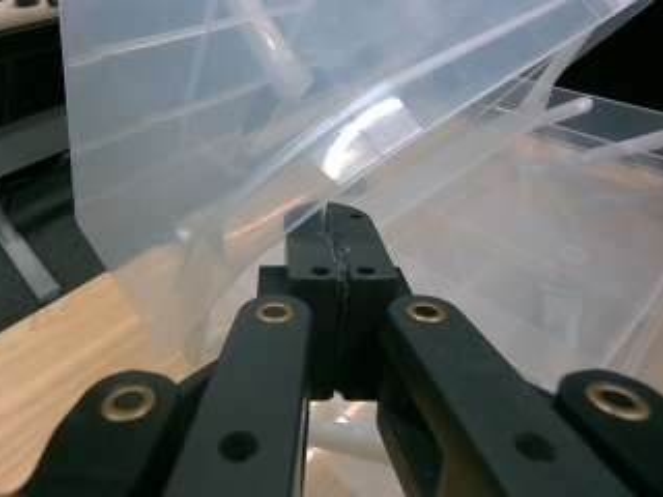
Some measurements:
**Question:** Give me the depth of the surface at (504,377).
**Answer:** 6.4 centimetres

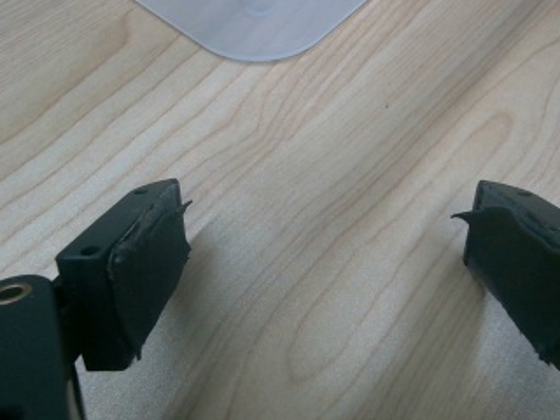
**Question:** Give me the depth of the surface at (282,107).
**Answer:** 12.4 centimetres

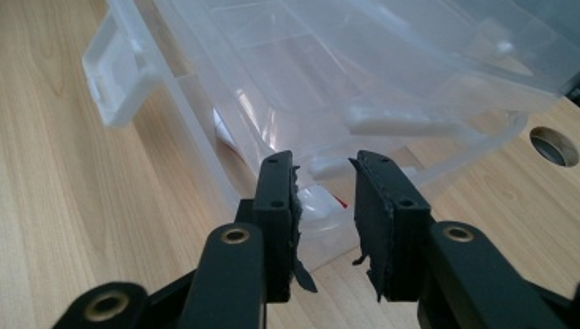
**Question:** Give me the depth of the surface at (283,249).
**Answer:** 7.7 centimetres

